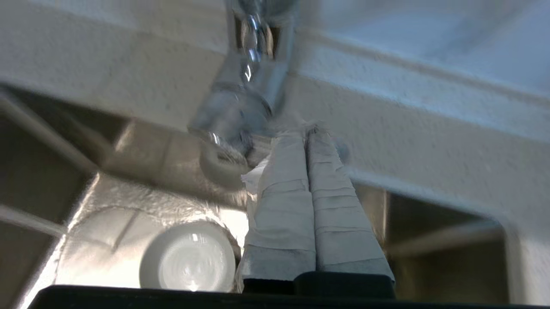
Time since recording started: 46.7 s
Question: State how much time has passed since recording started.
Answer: 46.7 seconds

Question: Measure the spot at pixel <204, 76> to the spot at pixel <29, 65>, straight line. (in centimetres)
Answer: 17.8

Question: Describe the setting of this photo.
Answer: It shows a sink set into a light countertop, probably in a kitchen.

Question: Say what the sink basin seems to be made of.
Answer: The sink basin seems to be made of shiny metal, likely stainless steel.

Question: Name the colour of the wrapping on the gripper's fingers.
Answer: The wrapping on the gripper's fingers is white.

Question: Range to the white bowl at <187, 257>, in centimetres?
Answer: 43.3

Question: I need to know which of the spot at pixel <484, 132> and the spot at pixel <105, 177> is farther from the camera.
Answer: spot at pixel <105, 177>

Question: Measure how far the spot at pixel <245, 127> and the white bowl at <187, 257> are from each other. (in centimetres)
Answer: 31.9

